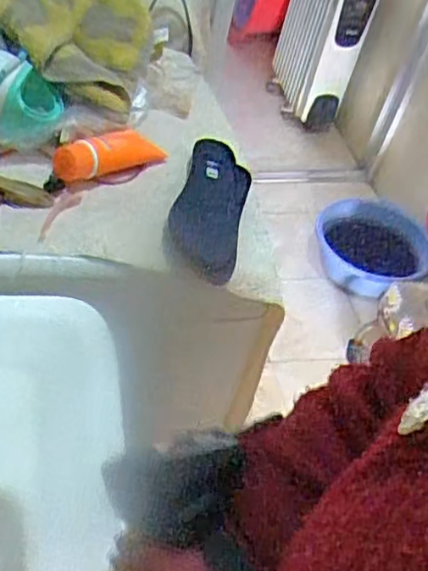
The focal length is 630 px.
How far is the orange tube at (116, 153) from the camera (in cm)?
68.1
